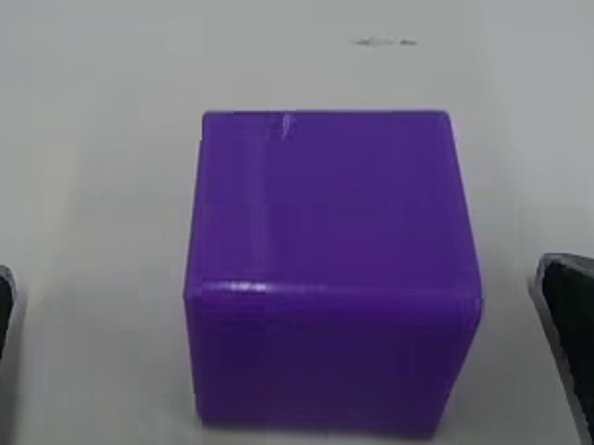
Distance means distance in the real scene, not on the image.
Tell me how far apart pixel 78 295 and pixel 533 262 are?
0.066 meters

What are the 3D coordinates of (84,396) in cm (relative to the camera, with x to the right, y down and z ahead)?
(-2.8, 2.3, 9.9)

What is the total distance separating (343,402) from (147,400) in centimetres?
2.6

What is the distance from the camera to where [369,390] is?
0.295ft

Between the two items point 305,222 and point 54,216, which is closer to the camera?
point 305,222

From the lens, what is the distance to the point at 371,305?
8.0 cm

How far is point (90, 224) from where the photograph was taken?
4.57 inches

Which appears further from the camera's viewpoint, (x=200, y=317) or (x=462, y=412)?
(x=462, y=412)

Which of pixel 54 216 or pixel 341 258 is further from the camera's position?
pixel 54 216

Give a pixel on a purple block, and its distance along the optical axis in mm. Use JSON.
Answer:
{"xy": [333, 266], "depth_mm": 81}

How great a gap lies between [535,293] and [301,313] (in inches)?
1.87

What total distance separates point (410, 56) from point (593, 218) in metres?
0.046

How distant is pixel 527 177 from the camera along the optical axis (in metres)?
0.128

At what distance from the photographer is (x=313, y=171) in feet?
0.294

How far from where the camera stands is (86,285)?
4.31 inches

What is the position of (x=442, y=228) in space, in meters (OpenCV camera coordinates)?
(0.015, 0.001, 0.085)

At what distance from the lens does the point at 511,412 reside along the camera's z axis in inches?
4.04

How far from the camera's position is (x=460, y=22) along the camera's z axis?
154 millimetres
